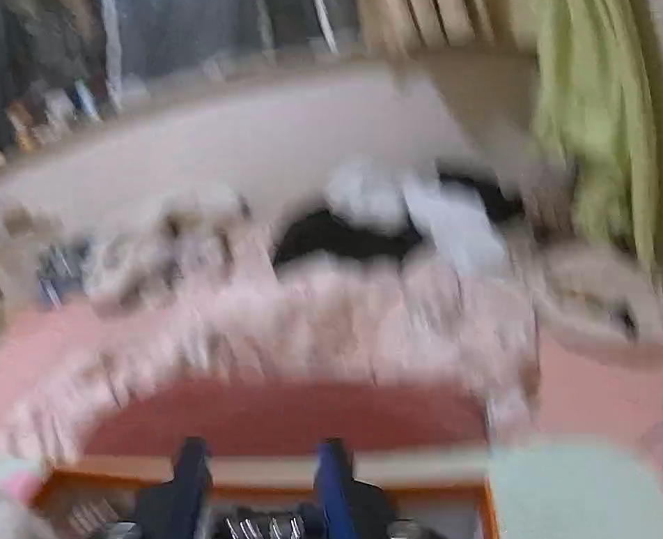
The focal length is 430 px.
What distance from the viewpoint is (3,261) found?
3.249ft

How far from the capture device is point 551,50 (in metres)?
0.79

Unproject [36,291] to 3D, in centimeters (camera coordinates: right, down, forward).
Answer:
(-83.4, 3.5, 101.4)

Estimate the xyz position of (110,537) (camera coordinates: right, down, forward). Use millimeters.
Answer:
(-40, 49, 60)

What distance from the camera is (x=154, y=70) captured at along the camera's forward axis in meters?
1.19

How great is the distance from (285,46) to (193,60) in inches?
11.33

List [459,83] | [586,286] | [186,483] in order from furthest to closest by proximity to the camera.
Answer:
1. [459,83]
2. [586,286]
3. [186,483]

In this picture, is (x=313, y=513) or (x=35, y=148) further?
(x=35, y=148)

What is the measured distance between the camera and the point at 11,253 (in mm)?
1000

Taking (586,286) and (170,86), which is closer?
(586,286)

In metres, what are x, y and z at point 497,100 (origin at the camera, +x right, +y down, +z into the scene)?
(0.417, -0.423, 0.945)

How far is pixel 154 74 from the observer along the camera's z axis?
3.923 feet

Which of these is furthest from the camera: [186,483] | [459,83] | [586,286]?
[459,83]

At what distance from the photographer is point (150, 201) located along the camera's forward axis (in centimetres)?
125.4

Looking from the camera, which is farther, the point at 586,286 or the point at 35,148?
the point at 35,148

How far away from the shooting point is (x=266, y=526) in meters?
0.09

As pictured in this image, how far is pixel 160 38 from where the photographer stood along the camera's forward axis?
1.16 meters

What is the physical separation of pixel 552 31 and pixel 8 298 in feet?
5.11

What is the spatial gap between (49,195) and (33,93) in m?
0.40

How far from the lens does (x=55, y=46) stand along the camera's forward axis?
112.2 centimetres

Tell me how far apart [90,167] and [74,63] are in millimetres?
400

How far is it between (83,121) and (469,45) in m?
1.17

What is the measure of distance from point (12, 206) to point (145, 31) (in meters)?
0.75
